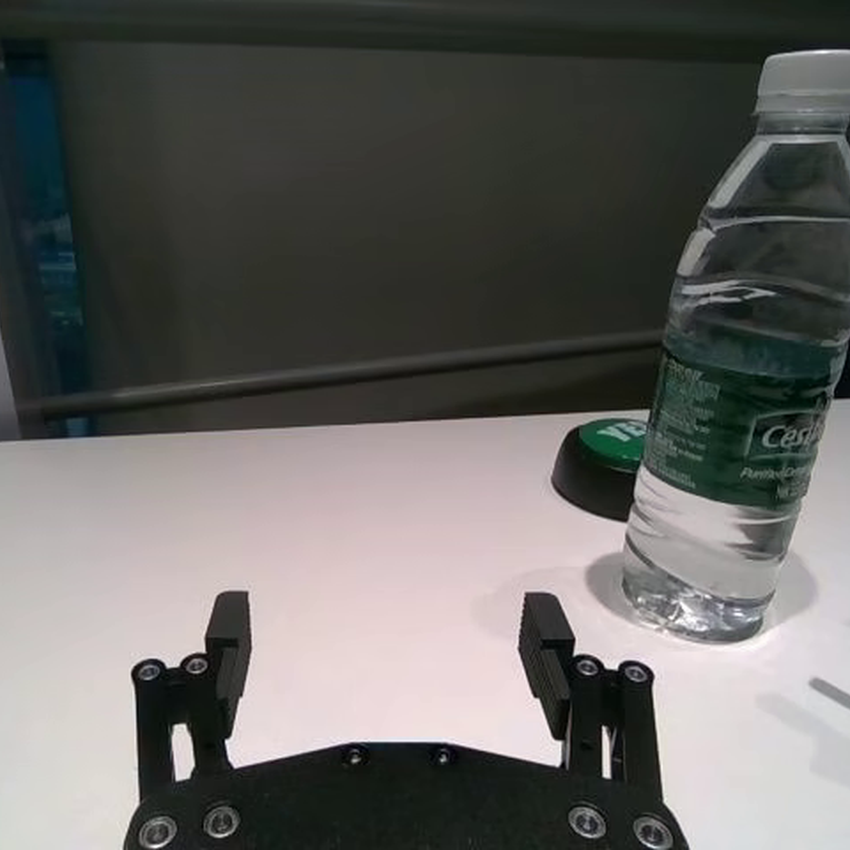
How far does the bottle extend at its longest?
approx. 22.8 centimeters
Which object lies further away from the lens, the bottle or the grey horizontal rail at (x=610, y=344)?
the grey horizontal rail
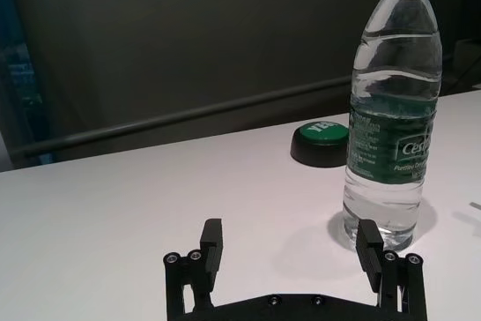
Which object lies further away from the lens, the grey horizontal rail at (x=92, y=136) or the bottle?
the grey horizontal rail
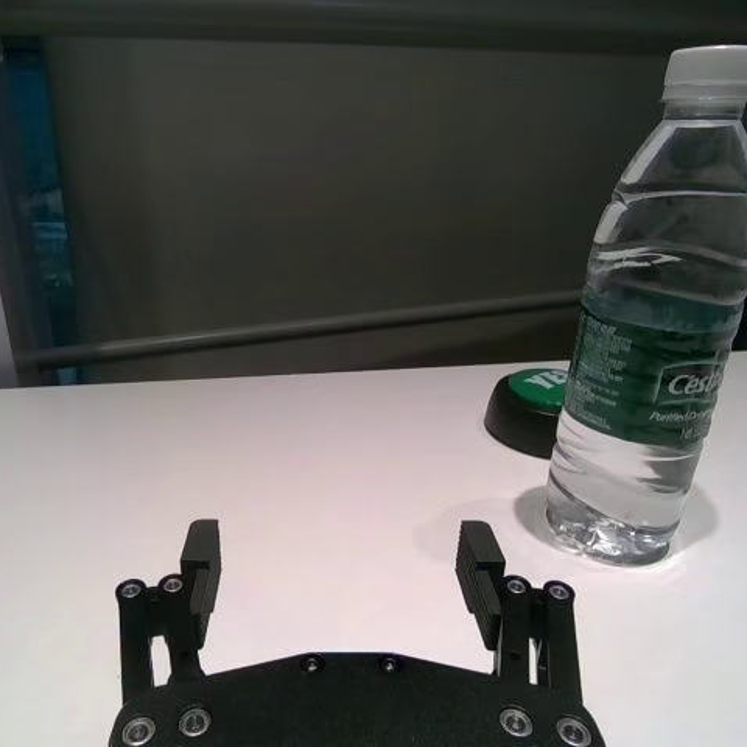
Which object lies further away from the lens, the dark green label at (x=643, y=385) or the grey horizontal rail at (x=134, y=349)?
the grey horizontal rail
